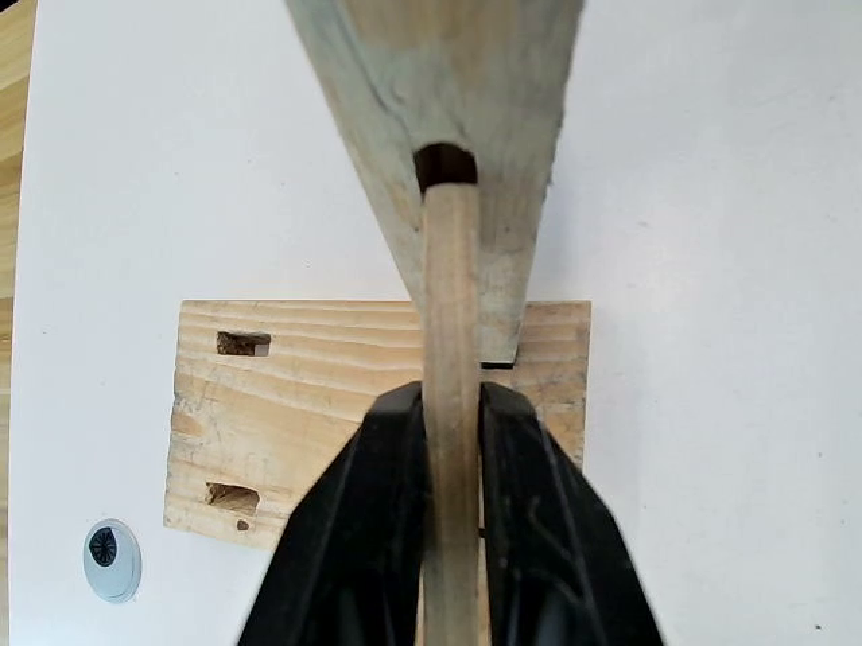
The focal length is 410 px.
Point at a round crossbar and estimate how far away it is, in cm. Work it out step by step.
Pixel: (453, 295)
Edge pixels: (425, 414), (477, 414)
Size in pixels = 477 - 425 = 52 px
True size ~ 1.0 cm
Depth = focal length * true size / size in pixels = 410 * 1.0 / 52 = 7.9 cm
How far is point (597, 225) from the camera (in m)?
0.18
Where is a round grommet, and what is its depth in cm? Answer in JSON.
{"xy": [111, 559], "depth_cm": 25.9}
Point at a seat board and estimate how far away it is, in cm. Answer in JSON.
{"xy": [323, 405], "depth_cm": 16.2}
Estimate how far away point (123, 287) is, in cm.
26.3
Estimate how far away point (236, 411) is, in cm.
17.3
